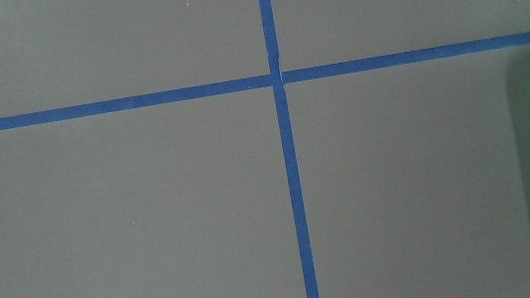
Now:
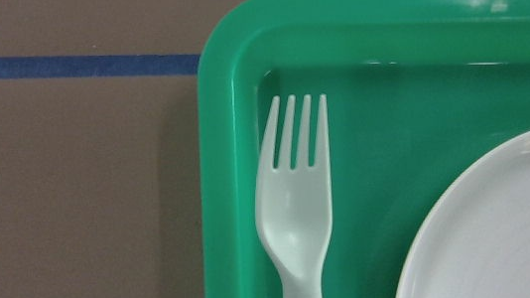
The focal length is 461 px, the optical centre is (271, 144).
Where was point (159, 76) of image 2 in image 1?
[500, 48]
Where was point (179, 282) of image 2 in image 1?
[527, 156]
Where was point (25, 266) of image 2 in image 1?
[447, 157]
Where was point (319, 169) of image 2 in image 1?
out of view
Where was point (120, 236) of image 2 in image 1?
[493, 136]
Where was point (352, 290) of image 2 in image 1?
out of view
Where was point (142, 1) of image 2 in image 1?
[484, 8]
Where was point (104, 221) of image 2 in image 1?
[483, 129]
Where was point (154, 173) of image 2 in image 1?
[505, 100]
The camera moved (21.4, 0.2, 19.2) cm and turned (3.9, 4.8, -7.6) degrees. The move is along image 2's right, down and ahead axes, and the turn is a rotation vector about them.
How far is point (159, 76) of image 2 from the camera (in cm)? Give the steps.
Match in image 1: (500, 48)
Lens distortion: small
Without the rotation = (500, 48) rotated by (-3.9, -4.8, 7.6) degrees = (460, 110)
Shift in x = 460 − 159 = 301 px
Pixels from centre = 460 − 271 = 189 px
Depth = (focal length × move right − pixels from centre × move ahead) / shift = (461 × 21.4 − 189 × 19.2) / 301 = (9865.4 − 3628.8) / 301 = 6236.6 / 301 = 20.7 cm
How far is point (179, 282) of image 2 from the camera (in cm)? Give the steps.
Match in image 1: (527, 156)
Lens distortion: small
Without the rotation = (527, 156) rotated by (-3.9, -4.8, 7.6) degrees = (474, 216)
Shift in x = 474 − 179 = 295 px
Pixels from centre = 474 − 271 = 203 px
Depth = (focal length × move right − pixels from centre × move ahead) / shift = (461 × 21.4 − 203 × 19.2) / 295 = (9865.4 − 3897.6) / 295 = 5967.8 / 295 = 20.2 cm
